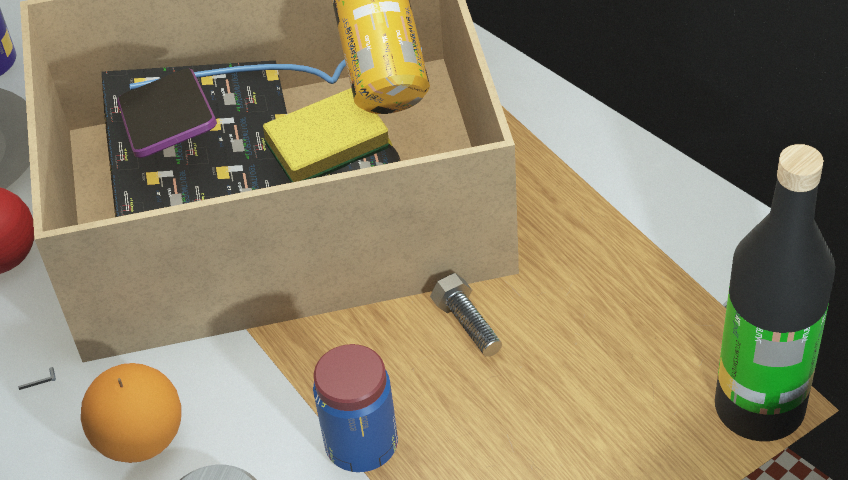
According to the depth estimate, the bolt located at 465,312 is 139 cm from the camera.
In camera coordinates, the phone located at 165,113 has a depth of 142 cm.
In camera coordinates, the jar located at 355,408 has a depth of 125 cm.
